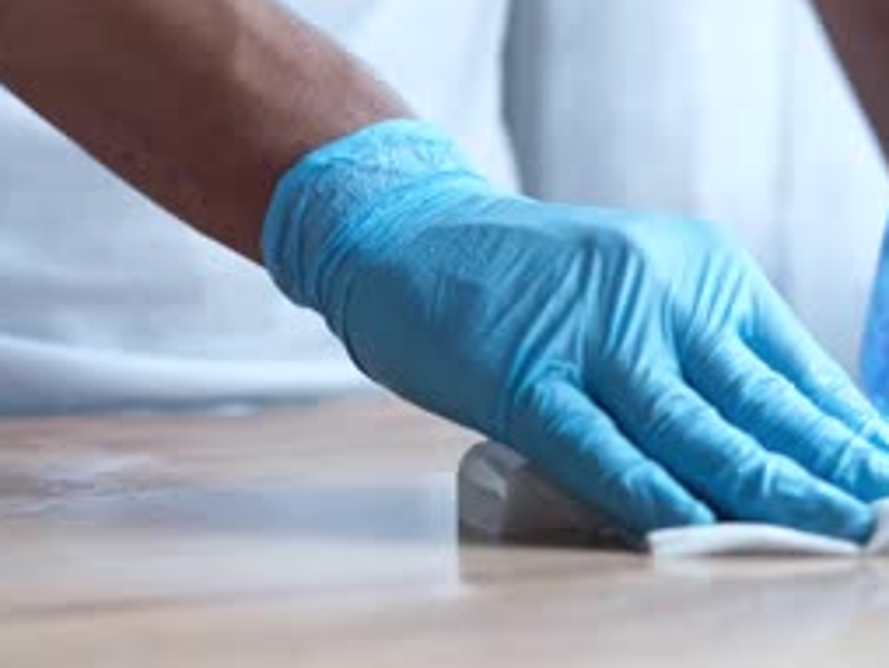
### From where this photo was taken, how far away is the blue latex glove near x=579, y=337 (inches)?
approx. 36.9 in

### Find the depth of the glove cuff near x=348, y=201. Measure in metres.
approx. 0.984 m

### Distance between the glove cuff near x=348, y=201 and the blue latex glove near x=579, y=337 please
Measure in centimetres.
approx. 9.5 cm

